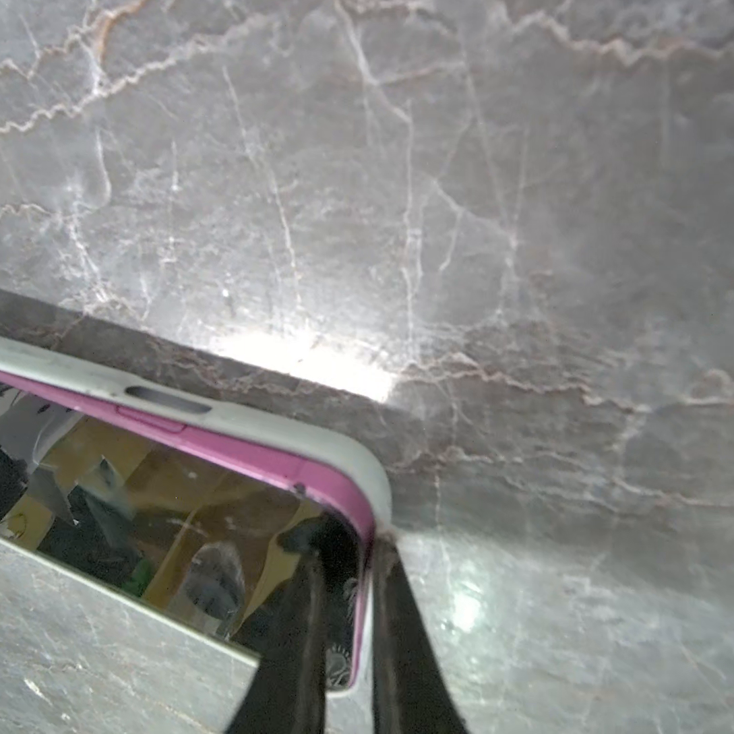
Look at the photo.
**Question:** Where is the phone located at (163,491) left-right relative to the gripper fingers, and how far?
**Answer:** left 4 cm

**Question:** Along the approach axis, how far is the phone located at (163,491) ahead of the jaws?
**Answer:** ~2 cm

